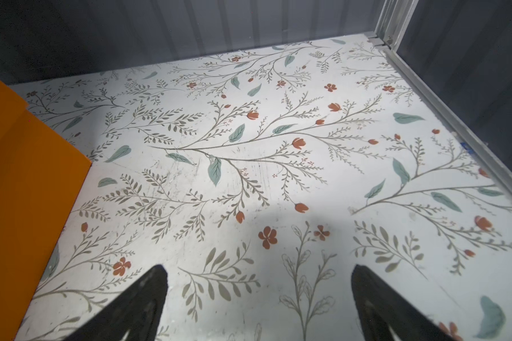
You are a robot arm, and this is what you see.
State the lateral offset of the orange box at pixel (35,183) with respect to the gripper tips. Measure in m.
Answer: About 0.200 m to the left, I think.
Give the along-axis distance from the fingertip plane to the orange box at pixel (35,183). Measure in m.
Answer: Still 0.081 m.
